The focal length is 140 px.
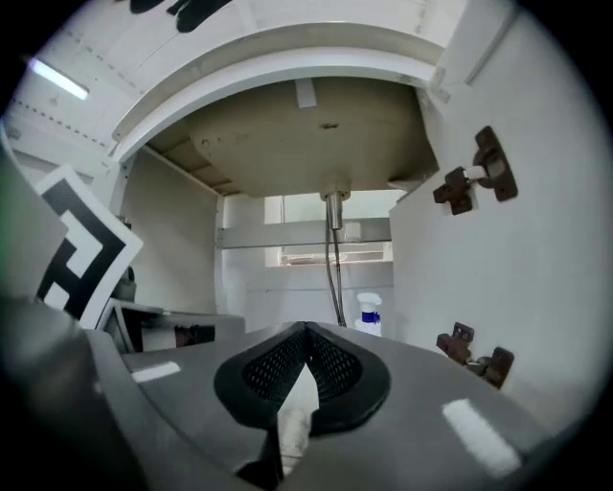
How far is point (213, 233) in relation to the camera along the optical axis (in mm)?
509

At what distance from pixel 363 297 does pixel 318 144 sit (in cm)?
26.8

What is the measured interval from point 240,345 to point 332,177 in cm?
33.0

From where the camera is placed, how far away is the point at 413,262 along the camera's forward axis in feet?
0.72

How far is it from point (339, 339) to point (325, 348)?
0.039 ft

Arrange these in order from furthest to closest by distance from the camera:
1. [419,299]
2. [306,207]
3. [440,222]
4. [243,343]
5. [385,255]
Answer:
[306,207] > [385,255] > [419,299] > [440,222] > [243,343]

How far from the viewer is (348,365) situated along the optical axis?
63 millimetres

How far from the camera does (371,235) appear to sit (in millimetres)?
477

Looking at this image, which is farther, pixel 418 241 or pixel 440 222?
pixel 418 241

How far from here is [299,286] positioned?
0.54 m

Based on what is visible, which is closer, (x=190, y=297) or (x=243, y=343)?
(x=243, y=343)

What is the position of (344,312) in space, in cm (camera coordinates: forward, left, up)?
(51.3, -14.3, -24.4)

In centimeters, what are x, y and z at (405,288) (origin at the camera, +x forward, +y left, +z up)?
(24.5, -19.3, -7.9)

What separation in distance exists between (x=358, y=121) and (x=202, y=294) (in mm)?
627

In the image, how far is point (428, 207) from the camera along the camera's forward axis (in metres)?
0.17

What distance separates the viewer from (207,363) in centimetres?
5.0

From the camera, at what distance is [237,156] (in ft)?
0.76

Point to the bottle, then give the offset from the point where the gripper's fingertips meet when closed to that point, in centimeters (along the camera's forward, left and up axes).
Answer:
[369, 314], offset (10.5, -10.8, -5.4)
